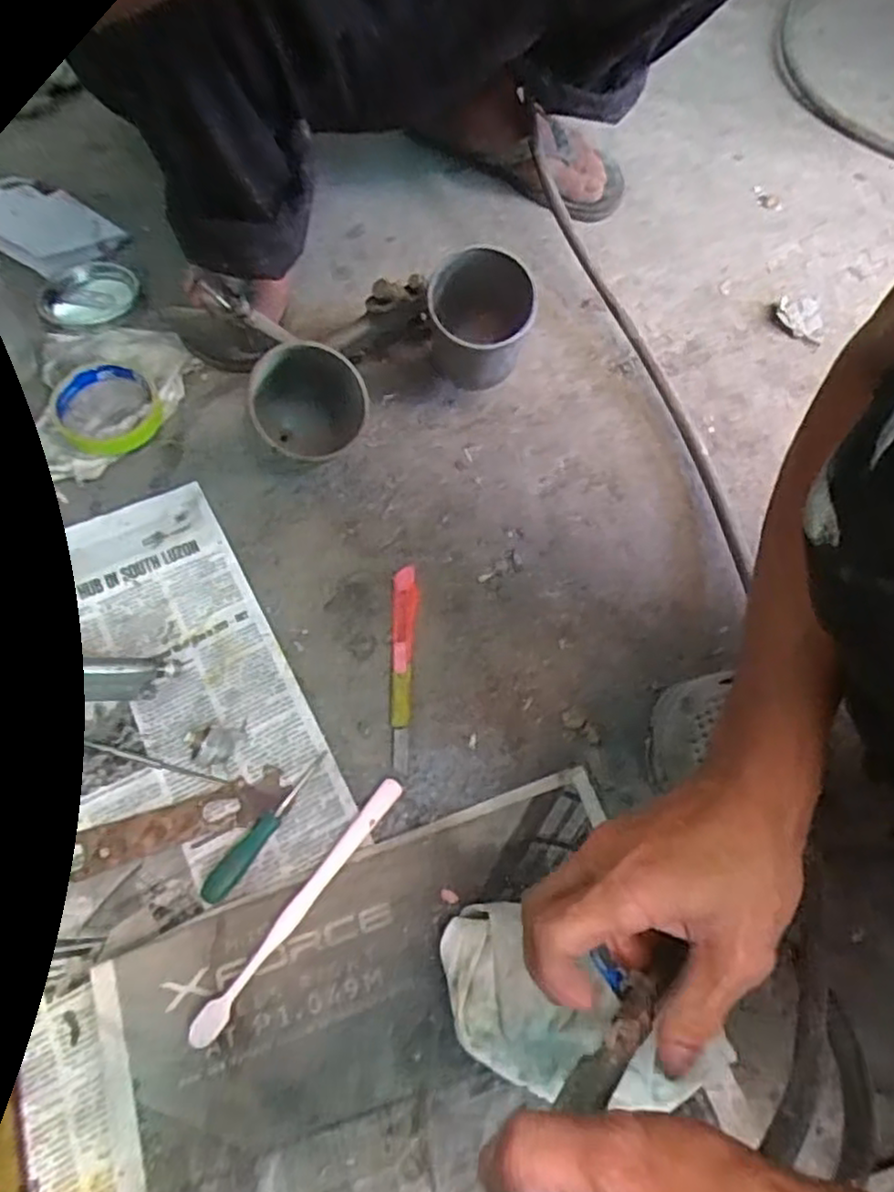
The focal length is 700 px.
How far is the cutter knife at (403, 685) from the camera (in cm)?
51.3
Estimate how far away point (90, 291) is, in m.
0.68
